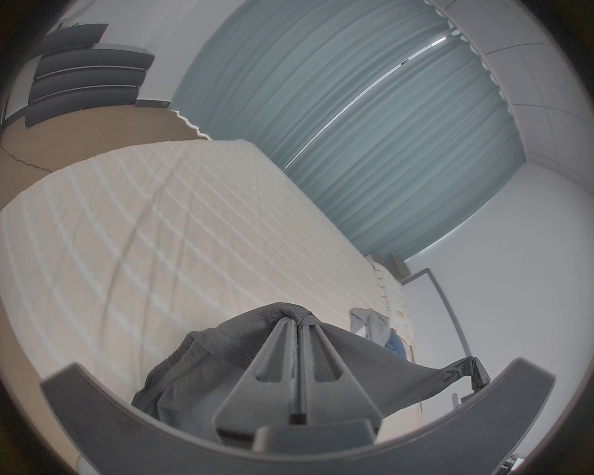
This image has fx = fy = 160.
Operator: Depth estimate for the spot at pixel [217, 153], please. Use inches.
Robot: 27 in.
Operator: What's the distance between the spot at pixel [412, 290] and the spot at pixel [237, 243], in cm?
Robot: 168 cm.
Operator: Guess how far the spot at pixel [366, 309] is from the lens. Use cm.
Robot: 70 cm.
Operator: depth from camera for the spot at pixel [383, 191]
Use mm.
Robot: 1376 mm.
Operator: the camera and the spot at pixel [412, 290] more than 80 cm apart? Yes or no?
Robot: Yes.
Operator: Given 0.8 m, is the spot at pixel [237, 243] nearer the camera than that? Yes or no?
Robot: Yes.
